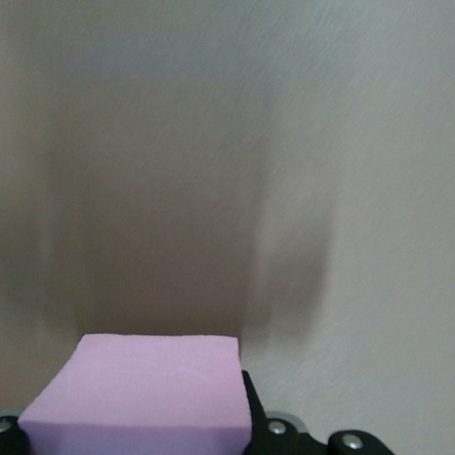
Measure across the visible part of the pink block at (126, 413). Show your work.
Real size ≈ 6.5 cm
Endpoints: (24, 413), (249, 413)
Apparent size = 249 − 24 = 225 px
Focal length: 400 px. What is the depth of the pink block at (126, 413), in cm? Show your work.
Distance = focal length × real size / apparent size = 400 × 6.5 / 225 = 11.6 cm
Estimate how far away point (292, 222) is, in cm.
15.8
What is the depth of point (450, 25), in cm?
14.1
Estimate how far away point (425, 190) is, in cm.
15.0
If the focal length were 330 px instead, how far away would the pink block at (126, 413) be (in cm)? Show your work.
Distance = focal length × real size / apparent size = 330 × 6.5 / 225 = 9.5 cm
